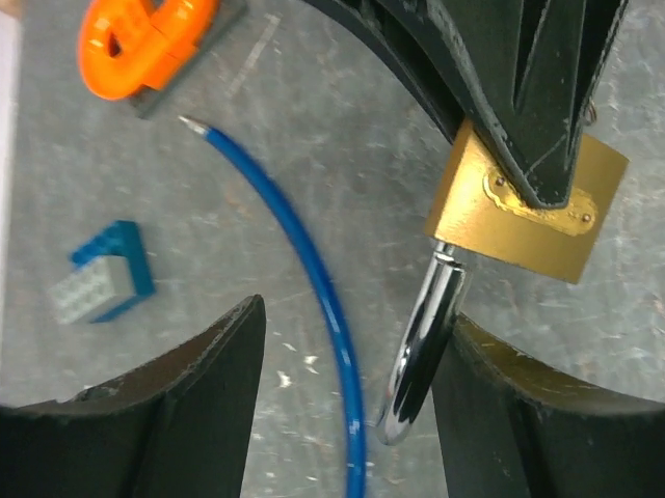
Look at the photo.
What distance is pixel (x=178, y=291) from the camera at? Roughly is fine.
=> About 350 millimeters.
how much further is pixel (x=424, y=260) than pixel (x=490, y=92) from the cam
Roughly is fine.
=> About 135 millimeters.
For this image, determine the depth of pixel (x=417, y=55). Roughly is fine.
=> About 142 millimeters.
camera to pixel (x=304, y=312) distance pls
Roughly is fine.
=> About 295 millimeters.
